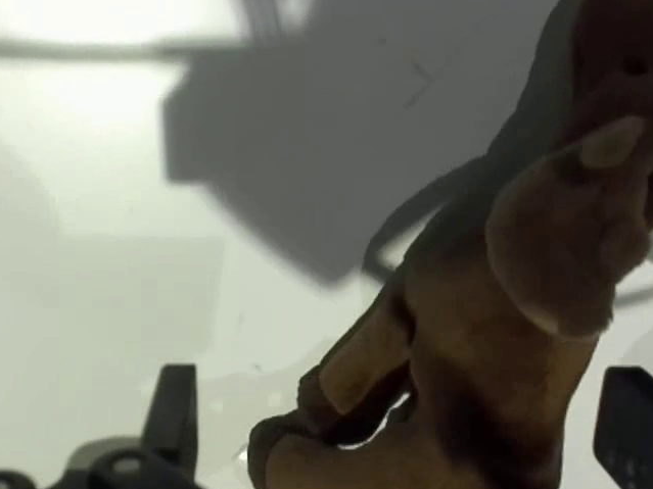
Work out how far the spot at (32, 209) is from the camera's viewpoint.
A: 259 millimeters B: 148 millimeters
A: 259 millimeters
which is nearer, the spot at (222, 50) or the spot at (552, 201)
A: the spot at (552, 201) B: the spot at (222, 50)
A: the spot at (552, 201)
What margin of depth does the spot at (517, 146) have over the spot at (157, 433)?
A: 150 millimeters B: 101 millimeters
A: 150 millimeters
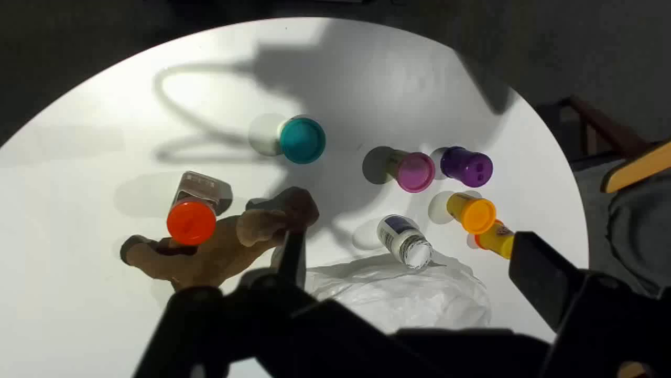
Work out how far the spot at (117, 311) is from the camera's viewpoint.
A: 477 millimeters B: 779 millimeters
A: 477 millimeters
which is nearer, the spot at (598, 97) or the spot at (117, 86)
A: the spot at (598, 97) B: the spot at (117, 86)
B: the spot at (117, 86)
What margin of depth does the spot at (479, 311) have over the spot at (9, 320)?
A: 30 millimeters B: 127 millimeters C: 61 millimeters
B: 127 millimeters
